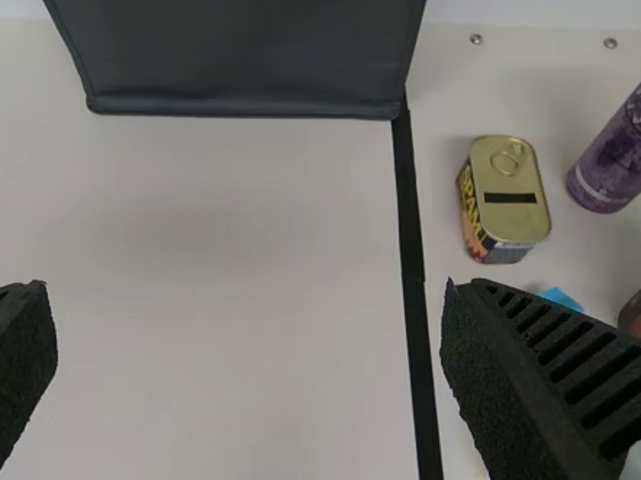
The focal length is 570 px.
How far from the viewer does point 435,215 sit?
0.509 meters

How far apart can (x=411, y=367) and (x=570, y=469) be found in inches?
15.20

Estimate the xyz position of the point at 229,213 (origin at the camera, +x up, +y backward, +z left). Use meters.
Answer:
(0.023, -0.496, 0.080)

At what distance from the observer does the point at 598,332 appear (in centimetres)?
9.0

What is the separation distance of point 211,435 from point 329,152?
0.270 m

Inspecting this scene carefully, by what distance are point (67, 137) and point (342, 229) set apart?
27.1cm

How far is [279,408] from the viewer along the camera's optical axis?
1.390 ft

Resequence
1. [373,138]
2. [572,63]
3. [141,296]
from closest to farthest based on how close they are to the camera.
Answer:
[141,296]
[373,138]
[572,63]

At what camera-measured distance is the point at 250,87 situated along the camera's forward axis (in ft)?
1.696

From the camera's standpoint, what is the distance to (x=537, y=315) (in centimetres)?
10.0

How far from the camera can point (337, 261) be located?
1.582ft

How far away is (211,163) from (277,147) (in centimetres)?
6.3

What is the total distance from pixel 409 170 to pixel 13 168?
1.182ft

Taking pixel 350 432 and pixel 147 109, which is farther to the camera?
pixel 147 109

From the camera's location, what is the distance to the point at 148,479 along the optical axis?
15.52 inches

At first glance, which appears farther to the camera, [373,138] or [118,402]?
[373,138]

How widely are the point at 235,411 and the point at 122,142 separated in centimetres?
27.0

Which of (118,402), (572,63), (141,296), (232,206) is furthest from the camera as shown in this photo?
(572,63)

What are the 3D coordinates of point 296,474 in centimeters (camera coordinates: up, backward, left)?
(-16.9, -40.3, 1.7)

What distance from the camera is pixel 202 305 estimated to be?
456 millimetres

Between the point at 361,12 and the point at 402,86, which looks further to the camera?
the point at 402,86

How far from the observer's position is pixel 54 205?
488 mm

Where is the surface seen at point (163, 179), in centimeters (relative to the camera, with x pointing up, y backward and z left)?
(5.5, -50.8, 14.2)
